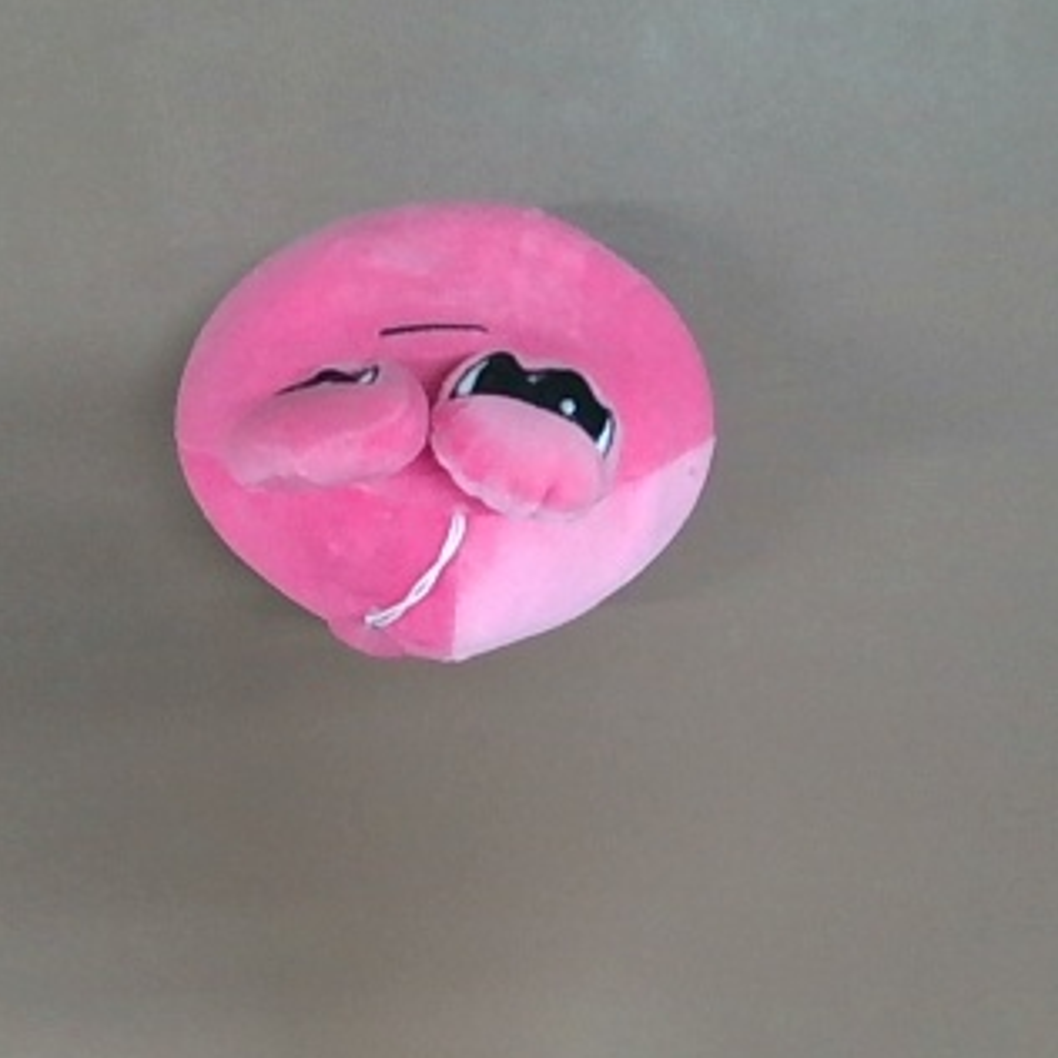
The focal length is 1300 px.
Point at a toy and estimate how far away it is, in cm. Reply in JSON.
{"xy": [450, 413], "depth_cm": 37.2}
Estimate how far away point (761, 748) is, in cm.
59.0
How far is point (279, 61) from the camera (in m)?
0.492
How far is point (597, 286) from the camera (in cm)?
44.0
